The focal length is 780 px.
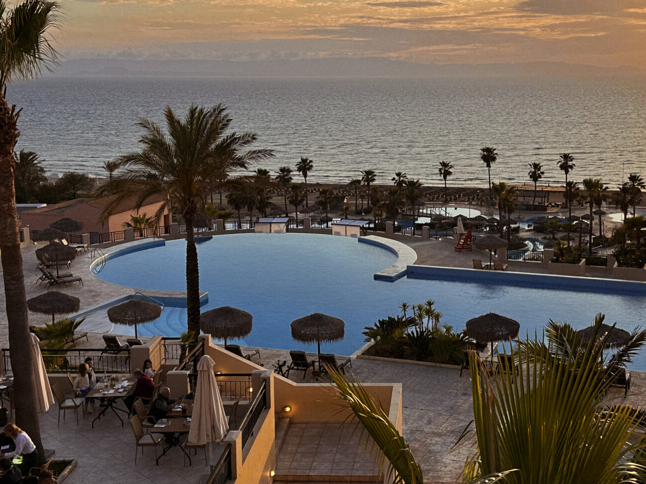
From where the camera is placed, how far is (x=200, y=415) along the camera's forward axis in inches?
535

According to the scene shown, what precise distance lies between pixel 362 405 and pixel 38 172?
8392cm

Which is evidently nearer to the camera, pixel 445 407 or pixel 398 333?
pixel 445 407

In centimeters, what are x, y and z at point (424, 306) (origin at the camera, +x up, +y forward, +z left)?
(-230, 2783, -366)

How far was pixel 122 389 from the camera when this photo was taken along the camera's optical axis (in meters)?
16.3

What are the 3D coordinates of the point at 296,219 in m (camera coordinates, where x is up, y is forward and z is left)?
(1.63, 56.54, 1.78)

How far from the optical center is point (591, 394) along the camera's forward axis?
4087 millimetres

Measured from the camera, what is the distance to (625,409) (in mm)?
4299

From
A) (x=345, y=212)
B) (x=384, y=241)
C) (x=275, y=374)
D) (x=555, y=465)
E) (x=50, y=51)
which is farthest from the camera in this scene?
(x=345, y=212)

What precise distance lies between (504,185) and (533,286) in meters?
25.7

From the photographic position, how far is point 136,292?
2971 centimetres

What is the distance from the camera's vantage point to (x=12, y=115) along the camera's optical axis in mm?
13451

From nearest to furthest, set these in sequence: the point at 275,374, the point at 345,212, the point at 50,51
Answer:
the point at 50,51 < the point at 275,374 < the point at 345,212

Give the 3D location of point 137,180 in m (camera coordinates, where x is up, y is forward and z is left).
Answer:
(1.84, 23.70, 5.39)

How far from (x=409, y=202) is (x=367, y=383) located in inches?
2008

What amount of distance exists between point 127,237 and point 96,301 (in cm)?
1194

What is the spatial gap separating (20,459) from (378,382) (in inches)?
368

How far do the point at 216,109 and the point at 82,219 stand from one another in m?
29.1

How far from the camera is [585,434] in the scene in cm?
398

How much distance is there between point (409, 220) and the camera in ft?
207

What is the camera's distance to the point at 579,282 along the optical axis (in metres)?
30.9

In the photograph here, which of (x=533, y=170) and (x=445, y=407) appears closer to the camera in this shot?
(x=445, y=407)

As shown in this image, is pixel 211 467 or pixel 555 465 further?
pixel 211 467
